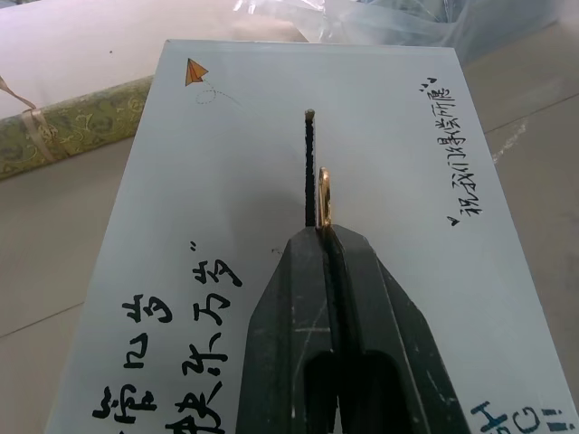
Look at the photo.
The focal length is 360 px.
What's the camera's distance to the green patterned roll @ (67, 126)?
I'd estimate 28.9 centimetres.

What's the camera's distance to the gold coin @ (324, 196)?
I'd estimate 11.0 centimetres.

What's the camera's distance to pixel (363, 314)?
I'd estimate 6.4 centimetres.

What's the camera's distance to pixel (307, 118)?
I'd estimate 14.0 centimetres.

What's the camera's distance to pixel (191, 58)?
I'd estimate 16.0 centimetres.

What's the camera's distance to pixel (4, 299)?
I'd estimate 25.5 centimetres.

